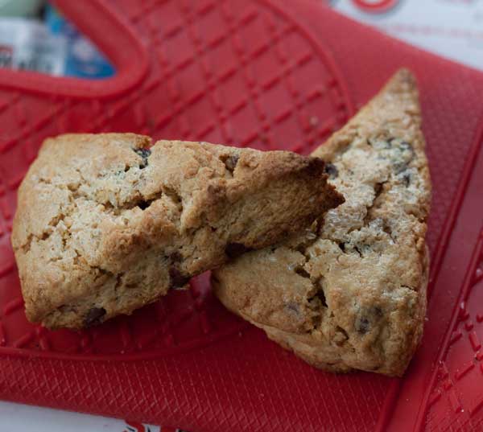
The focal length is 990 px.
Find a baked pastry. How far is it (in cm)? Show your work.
Position in the image: (147, 218)
Edge pixels: (14, 252), (326, 174)
Size in pixels = sqrt((326 - 14)**2 + (252 - 174)**2) = 322 px
Actual size ~ 10.0 cm
Distance = focal length * actual size / size in pixels = 990 * 10.0 / 322 = 30.7 cm
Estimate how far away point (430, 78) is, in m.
0.397
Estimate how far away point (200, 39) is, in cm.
40.7
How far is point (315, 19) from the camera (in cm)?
40.8
